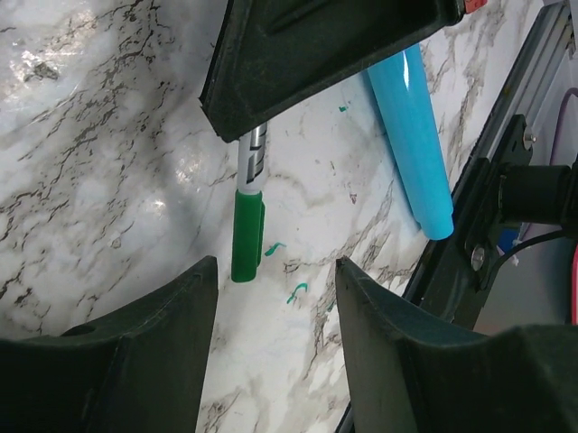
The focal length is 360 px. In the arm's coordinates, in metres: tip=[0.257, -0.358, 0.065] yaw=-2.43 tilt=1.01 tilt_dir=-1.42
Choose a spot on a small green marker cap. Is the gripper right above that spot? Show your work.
Small green marker cap: at (249, 207)
Going straight down, the gripper lands at: (264, 262)
Gap right in the image ≈ -0.012 m
Gap up in the image ≈ 0.025 m
Image right, in the arm's axes = (cos(yaw), sin(yaw)) = (cos(-2.43), sin(-2.43)) = (-0.757, -0.653)
Image up, in the arm's axes = (-sin(yaw), cos(yaw)) = (0.653, -0.757)
Move = gap right · image right + gap up · image up = -0.012 · (-0.757, -0.653) + 0.025 · (0.653, -0.757) = (0.025, -0.011) m
Target = tip + move = (0.257, -0.358) + (0.025, -0.011) = (0.282, -0.369) m
Length of the move = √(0.025² + (-0.011)²) = 0.027 m
Lined up (within 0.02 m)? 0.027 ≥ 0.02, so no
